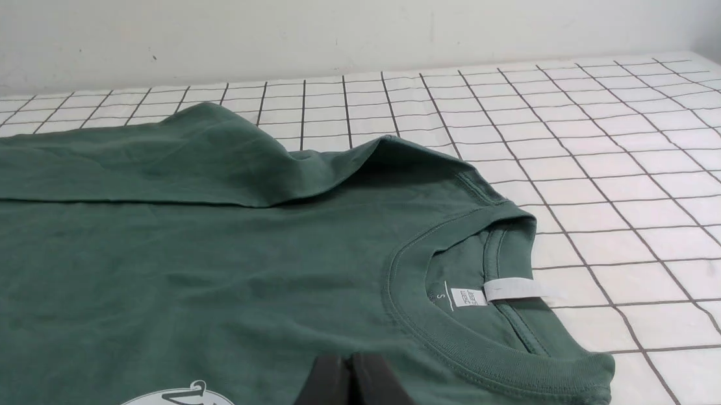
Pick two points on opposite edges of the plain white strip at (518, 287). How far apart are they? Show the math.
True size: about 3.8 cm
Edges: (484, 290), (543, 285)
Size in the image = sqrt((543 - 484)^2 + (290 - 285)^2) = 59 px
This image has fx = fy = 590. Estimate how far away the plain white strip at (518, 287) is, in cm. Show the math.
Depth = focal length * true size / size in the image = 590 * 3.8 / 59 = 38.0 cm
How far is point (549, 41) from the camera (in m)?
0.732
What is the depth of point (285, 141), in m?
0.579
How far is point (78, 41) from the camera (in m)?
0.718
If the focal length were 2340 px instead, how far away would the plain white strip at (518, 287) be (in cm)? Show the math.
Depth = focal length * true size / size in the image = 2340 * 3.8 / 59 = 150.7 cm
